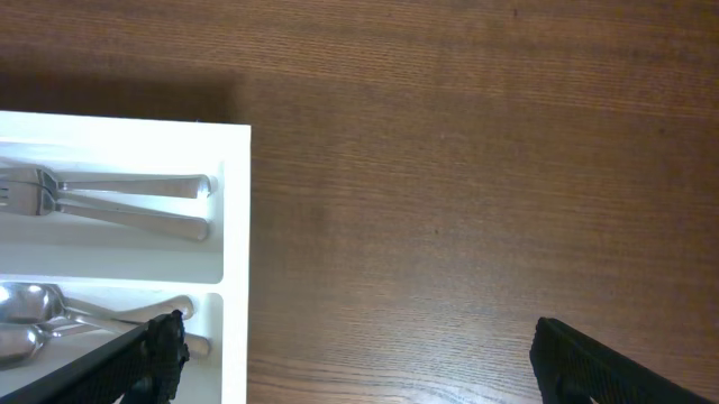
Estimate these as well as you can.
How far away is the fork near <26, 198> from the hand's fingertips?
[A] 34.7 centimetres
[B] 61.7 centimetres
A
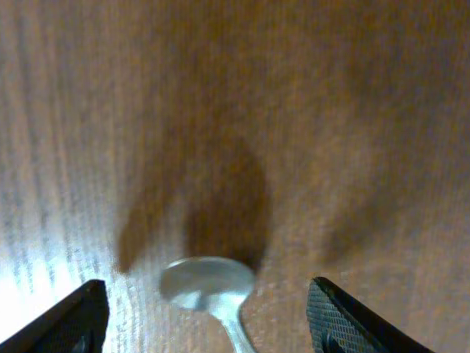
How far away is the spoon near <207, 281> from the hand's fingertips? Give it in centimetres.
1.0 centimetres
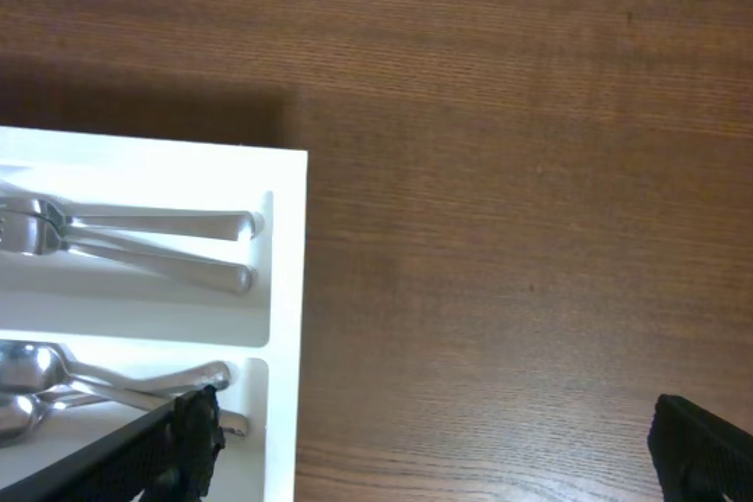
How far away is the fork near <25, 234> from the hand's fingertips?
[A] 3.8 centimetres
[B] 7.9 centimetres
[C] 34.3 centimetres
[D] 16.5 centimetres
C
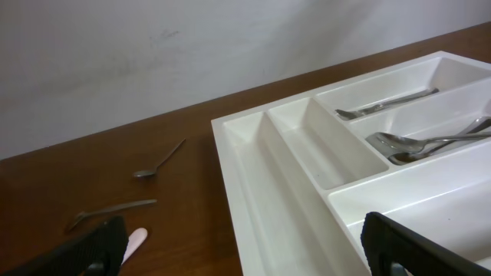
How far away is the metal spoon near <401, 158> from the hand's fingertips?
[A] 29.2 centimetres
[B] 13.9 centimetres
A
